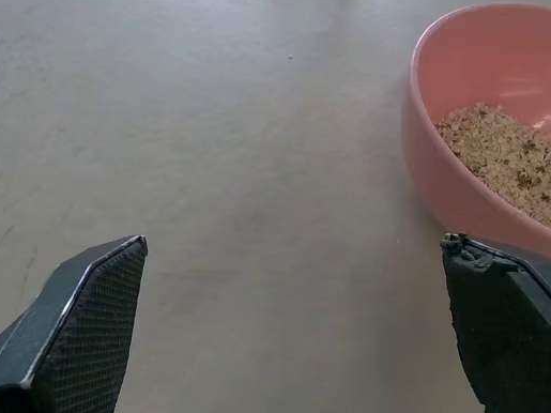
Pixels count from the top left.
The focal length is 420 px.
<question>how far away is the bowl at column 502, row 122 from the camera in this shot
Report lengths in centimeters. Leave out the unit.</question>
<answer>21.3</answer>
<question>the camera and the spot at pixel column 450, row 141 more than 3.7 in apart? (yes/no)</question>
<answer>Yes.</answer>
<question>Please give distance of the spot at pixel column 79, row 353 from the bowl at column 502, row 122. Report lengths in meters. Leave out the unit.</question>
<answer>0.216</answer>
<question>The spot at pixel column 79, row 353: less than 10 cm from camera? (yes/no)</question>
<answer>Yes.</answer>
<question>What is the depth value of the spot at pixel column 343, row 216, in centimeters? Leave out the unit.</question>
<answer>18.4</answer>
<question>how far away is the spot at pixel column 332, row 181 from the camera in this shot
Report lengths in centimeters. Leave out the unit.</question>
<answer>19.4</answer>
